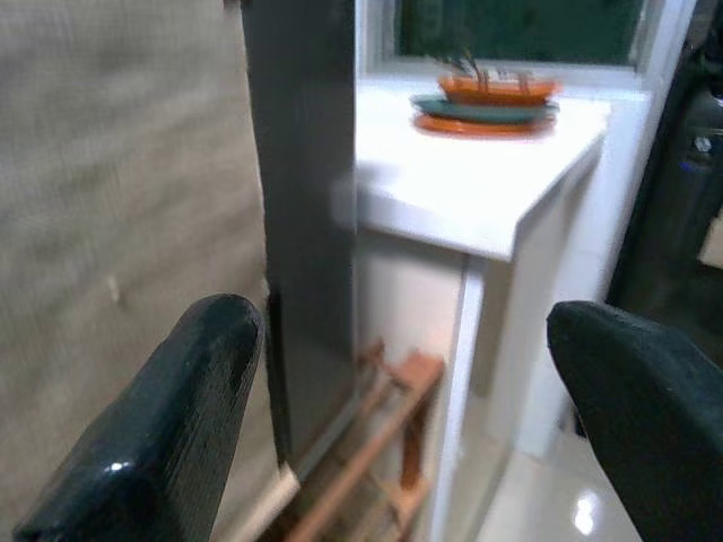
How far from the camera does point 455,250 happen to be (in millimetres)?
386

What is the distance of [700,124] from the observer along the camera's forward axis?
2.626 feet

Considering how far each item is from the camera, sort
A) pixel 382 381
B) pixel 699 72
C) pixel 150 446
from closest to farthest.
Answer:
pixel 150 446
pixel 382 381
pixel 699 72

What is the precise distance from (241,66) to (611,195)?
753 mm

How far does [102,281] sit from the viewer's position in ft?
0.502

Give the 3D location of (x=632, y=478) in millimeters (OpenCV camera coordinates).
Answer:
(43, 34, 74)

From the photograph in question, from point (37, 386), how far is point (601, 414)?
0.158 meters

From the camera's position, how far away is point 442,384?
447 millimetres

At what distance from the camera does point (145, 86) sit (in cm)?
15.0

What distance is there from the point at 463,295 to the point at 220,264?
25.3cm

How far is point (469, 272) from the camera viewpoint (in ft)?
1.274

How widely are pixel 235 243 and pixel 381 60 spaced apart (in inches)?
32.69

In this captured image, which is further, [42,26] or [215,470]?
[42,26]

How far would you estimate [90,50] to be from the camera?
5.27 inches

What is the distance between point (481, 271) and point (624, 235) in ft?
2.085

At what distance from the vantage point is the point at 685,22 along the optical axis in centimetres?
69.4

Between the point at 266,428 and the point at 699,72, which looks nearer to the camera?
the point at 266,428

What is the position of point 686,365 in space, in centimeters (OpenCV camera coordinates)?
(4.7, 1.4, 6.7)

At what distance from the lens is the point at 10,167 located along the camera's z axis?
0.407 ft

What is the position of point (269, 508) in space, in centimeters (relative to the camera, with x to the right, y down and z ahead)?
(-5.8, 14.4, 27.7)

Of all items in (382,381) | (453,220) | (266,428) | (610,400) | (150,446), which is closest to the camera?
(150,446)

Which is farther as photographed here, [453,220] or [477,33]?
[477,33]

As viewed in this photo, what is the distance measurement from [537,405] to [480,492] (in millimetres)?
208
